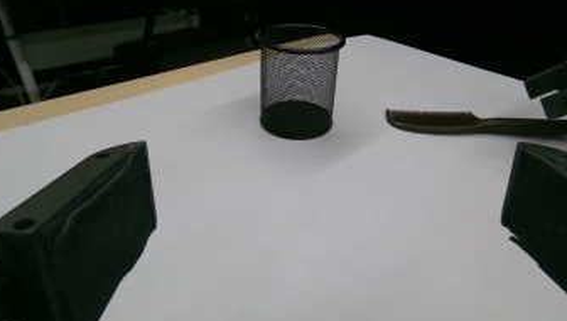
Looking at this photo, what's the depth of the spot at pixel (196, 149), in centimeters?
37.2 centimeters
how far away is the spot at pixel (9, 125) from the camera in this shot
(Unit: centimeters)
41.8 centimeters
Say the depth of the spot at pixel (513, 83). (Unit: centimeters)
54.2 centimeters
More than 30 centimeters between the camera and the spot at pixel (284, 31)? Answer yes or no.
yes
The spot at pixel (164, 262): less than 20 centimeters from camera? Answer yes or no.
no
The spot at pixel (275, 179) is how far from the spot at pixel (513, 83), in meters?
0.440 meters
